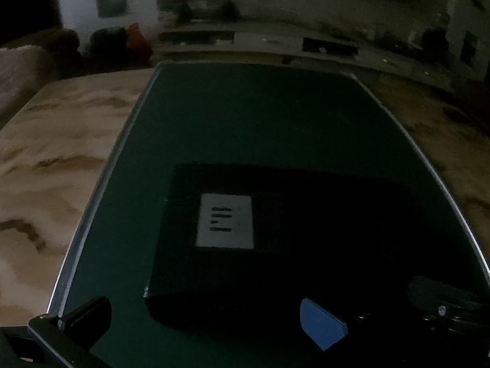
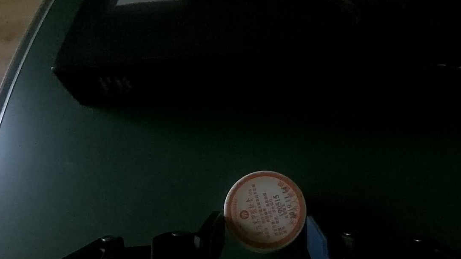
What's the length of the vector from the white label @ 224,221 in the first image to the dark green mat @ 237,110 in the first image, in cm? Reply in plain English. ~33.7 cm
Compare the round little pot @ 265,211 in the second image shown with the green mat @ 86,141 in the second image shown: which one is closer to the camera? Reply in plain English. The round little pot is closer.
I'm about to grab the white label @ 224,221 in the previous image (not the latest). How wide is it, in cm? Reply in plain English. About 4.8 cm across.
